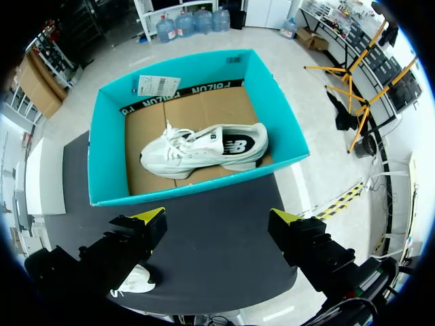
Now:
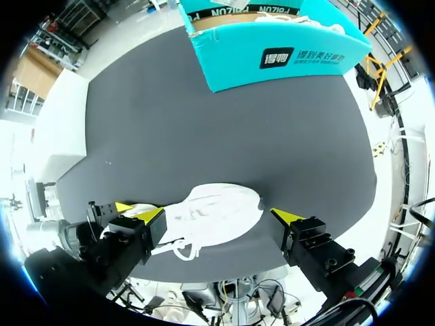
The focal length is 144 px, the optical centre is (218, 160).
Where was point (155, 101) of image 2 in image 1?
hidden
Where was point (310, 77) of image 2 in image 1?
[217, 190]
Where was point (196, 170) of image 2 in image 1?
hidden
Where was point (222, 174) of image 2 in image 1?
hidden
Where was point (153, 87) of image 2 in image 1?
hidden
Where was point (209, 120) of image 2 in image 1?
hidden
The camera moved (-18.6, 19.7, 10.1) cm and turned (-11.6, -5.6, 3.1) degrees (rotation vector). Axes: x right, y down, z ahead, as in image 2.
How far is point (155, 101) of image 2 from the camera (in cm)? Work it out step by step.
Match in image 1: hidden, so can't triangulate
Estimated depth ~ 27.8 cm
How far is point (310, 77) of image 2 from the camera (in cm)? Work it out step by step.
Match in image 1: (217, 190)
Lens distortion: too large to triangulate
Estimated depth ~ 24.8 cm
